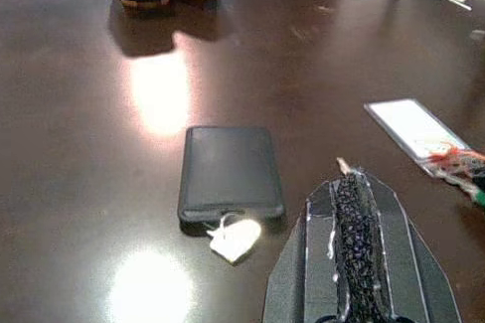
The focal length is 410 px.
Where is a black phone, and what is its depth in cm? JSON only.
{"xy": [230, 172], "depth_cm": 28.8}
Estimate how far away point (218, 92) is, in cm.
37.6
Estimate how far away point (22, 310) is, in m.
0.202
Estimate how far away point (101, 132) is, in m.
0.311
